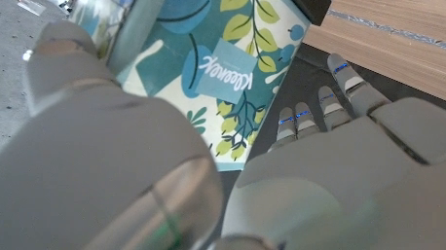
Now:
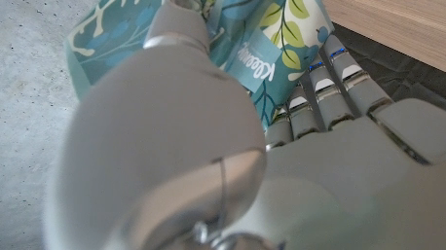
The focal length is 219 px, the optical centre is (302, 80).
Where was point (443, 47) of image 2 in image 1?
[379, 60]
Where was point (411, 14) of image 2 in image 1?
[349, 37]
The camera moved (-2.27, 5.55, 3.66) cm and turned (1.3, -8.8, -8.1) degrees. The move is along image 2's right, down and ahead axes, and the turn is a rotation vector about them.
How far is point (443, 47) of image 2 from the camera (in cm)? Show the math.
In image 1: (379, 60)
Lens distortion: small
Corrected for the turn = (379, 60) rotated by (-1.3, 8.8, 8.1) degrees = (421, 78)
Parallax in y = 78 − 47 = 31 px
Pixels from centre = 78 − 80 = -2 px
Depth = (focal length × move down − pixels from centre × move ahead) / parallax = (219 × 5.55 − (-2) × 3.66) / 31 = (1215.45 − (-7.32)) / 31 = 1222.77 / 31 = 39.4 cm
